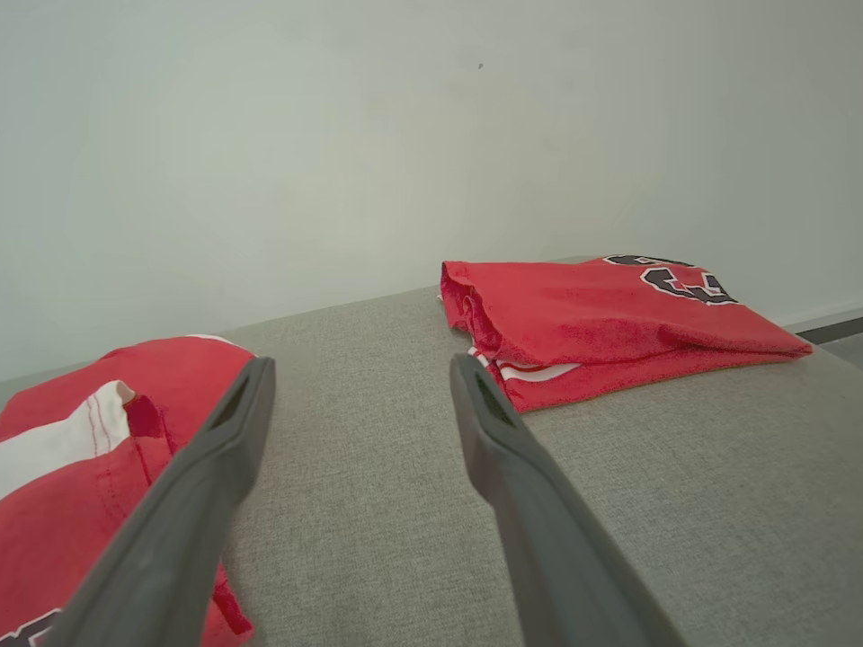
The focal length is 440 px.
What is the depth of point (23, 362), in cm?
61.6
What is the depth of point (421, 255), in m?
0.610
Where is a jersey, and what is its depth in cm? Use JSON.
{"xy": [602, 306], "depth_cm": 30.4}
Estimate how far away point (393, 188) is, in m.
0.568
